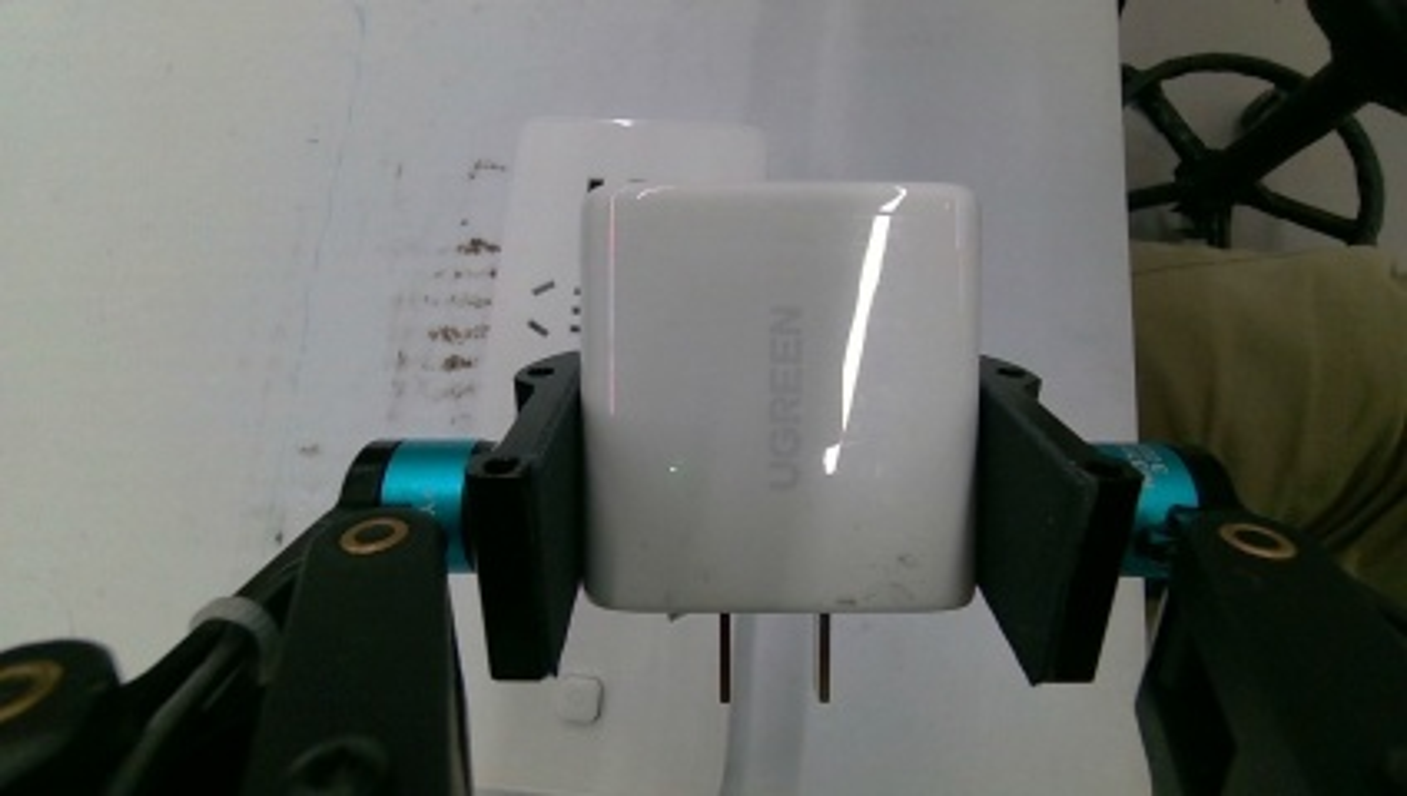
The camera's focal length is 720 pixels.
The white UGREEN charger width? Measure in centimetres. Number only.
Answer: 5.0
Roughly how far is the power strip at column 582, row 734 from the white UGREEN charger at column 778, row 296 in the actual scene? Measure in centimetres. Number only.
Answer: 16.5
